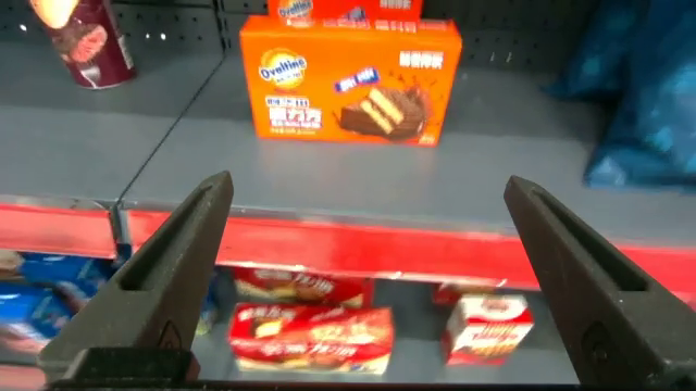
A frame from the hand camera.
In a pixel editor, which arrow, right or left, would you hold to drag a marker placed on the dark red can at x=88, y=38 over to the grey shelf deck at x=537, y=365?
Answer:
Right
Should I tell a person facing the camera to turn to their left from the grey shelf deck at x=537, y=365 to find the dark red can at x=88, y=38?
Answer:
No
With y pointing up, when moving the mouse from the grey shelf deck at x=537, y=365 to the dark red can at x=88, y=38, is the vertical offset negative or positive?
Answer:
Positive
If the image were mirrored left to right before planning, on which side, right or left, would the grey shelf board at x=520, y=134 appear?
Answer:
Left
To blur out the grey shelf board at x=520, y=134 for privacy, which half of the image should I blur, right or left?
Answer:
Right
